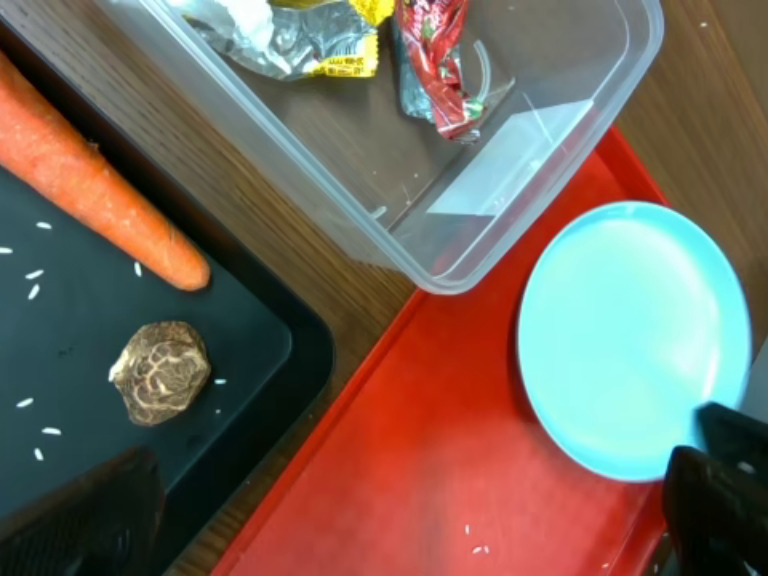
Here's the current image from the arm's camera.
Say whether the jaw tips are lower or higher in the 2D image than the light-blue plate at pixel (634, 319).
lower
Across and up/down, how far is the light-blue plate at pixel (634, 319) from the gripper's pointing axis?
6.5 inches to the right and 4.8 inches down
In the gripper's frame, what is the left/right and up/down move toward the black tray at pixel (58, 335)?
6.1 inches to the left and 1.7 inches down
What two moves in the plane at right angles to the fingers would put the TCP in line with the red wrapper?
0.2 inches to the right and 2.8 inches up
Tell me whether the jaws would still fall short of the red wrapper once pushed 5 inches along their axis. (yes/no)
yes
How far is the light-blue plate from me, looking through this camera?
15.5 inches
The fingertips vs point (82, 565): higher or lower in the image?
higher
